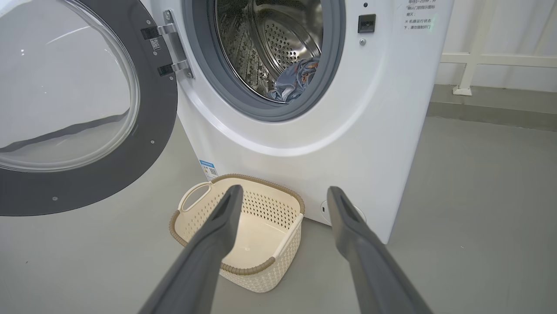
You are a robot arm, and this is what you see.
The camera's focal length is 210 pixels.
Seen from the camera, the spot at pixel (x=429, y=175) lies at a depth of 63.1 cm.
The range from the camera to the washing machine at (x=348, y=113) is 34.4 cm.
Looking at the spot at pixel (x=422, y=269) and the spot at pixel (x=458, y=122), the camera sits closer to the spot at pixel (x=422, y=269).
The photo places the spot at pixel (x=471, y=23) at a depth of 72.2 cm.
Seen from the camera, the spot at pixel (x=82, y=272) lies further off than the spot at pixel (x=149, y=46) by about 12.3 cm.
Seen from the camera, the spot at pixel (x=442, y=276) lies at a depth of 40.2 cm.
